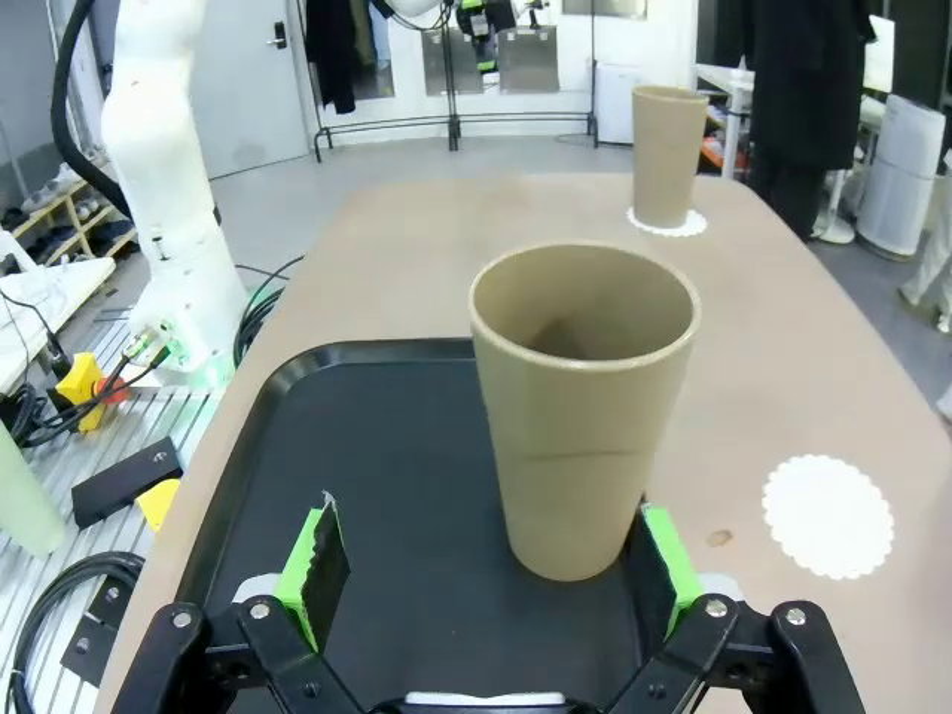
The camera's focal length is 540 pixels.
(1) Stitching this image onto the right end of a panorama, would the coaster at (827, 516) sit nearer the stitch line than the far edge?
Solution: No
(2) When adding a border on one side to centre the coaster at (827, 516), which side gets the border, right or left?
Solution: Right
